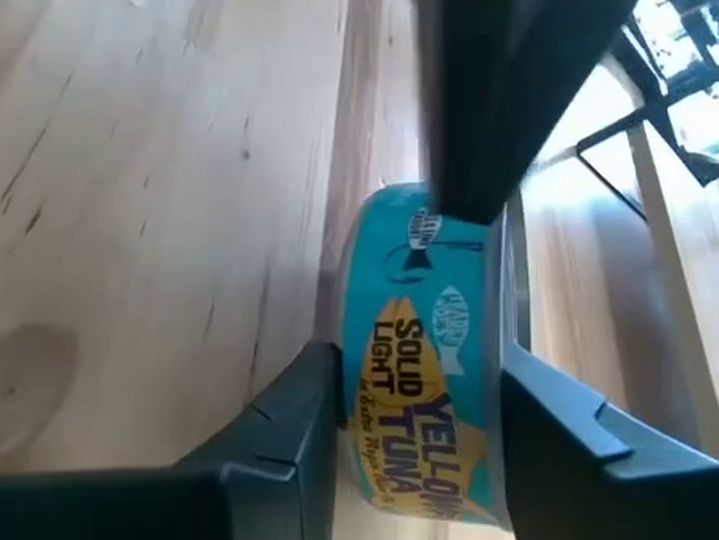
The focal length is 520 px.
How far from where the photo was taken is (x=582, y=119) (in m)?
0.358

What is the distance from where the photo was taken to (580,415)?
0.233ft

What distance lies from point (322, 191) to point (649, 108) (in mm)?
273

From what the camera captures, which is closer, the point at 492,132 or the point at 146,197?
the point at 492,132

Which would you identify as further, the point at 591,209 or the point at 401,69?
the point at 591,209

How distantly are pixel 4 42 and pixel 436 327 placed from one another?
10.8cm

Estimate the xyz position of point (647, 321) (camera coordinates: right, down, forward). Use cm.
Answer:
(18.2, 3.2, 32.3)

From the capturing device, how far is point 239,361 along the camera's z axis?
0.125 meters

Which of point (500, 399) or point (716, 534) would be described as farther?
point (500, 399)

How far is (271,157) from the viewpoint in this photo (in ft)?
0.503

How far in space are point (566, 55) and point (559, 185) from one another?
0.828 feet

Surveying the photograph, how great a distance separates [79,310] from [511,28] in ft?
0.308

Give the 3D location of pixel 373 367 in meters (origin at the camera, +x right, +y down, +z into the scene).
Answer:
(0.003, 0.018, 0.094)

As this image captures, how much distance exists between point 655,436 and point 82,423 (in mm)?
97

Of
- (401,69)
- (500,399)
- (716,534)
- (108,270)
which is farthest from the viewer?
(401,69)

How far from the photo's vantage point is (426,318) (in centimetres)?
9.3

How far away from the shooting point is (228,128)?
0.145 metres

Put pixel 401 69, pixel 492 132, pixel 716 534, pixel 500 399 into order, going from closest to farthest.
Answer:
1. pixel 716 534
2. pixel 492 132
3. pixel 500 399
4. pixel 401 69

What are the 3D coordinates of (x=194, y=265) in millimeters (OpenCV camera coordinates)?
(-39, -1, 125)

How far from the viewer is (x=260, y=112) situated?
0.155 m

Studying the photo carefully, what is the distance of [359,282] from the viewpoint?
0.099 meters

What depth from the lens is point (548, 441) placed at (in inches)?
2.88

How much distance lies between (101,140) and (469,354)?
0.309 ft
